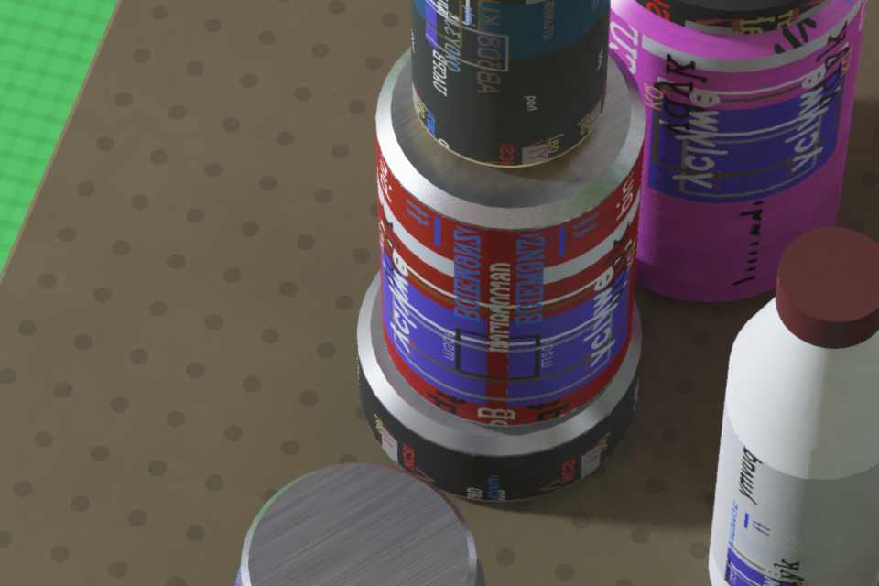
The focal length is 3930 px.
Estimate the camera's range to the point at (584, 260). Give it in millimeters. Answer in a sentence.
Its depth is about 1082 mm.
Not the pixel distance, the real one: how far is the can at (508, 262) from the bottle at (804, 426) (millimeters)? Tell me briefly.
Close to 92 mm.
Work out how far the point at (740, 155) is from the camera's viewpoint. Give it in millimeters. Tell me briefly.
Roughly 1142 mm.
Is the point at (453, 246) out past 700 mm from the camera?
Yes
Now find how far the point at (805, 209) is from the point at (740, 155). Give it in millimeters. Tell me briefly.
Around 48 mm.
